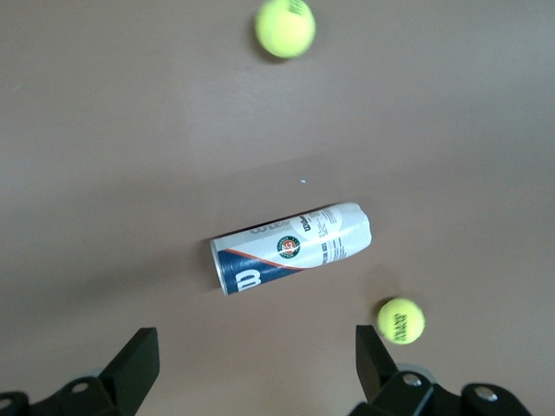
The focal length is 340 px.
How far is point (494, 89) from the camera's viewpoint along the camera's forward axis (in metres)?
0.529

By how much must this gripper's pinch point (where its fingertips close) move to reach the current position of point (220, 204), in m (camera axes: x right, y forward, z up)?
(-0.070, 0.300, 0.066)

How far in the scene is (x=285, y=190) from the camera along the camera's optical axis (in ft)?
1.581

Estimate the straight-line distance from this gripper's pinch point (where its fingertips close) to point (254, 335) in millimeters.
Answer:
378

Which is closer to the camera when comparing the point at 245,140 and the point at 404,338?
the point at 245,140

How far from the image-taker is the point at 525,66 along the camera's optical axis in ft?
1.752

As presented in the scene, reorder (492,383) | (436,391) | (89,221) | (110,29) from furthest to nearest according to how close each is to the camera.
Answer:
1. (492,383)
2. (89,221)
3. (110,29)
4. (436,391)

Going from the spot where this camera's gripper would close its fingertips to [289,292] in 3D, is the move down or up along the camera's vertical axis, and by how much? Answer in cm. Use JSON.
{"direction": "down", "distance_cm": 6.8}

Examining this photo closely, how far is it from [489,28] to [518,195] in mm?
281

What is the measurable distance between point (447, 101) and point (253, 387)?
54.3cm

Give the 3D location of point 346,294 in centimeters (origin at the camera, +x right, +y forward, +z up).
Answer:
(10.8, 54.0, -13.7)

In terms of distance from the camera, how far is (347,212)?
0.452m

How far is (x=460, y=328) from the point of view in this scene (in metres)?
0.612

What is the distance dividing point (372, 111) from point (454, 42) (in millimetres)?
165

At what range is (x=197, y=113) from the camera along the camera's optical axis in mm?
432

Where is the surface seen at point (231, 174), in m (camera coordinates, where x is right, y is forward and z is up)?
(-0.065, 0.459, 0.047)

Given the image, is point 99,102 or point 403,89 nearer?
point 99,102

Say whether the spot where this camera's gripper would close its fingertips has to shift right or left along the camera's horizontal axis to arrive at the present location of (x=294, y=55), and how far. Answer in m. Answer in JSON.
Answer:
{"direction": "right", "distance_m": 0.029}

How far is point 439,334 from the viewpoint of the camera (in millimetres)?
603

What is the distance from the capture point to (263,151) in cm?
46.2

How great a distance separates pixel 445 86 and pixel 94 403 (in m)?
0.568

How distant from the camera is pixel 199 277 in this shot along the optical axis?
477 millimetres

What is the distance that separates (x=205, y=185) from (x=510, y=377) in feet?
2.328

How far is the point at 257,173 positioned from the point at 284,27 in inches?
7.25

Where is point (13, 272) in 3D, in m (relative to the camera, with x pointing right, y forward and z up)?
(-0.334, 0.418, -0.080)

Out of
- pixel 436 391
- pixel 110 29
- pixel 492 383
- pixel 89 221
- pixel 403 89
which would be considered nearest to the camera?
pixel 436 391
